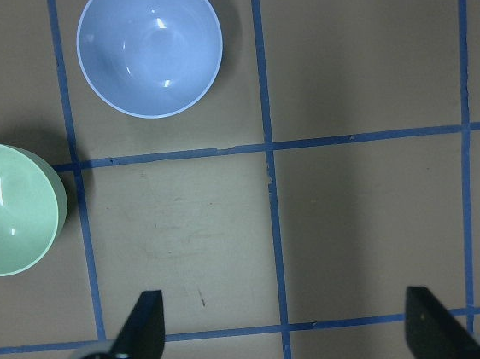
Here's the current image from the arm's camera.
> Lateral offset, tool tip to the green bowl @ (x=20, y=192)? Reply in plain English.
The left-right offset of the green bowl @ (x=20, y=192) with respect to the end effector is 30.2 cm to the left.
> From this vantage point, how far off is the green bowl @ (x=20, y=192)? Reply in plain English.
The green bowl @ (x=20, y=192) sits 49.3 cm from the camera.
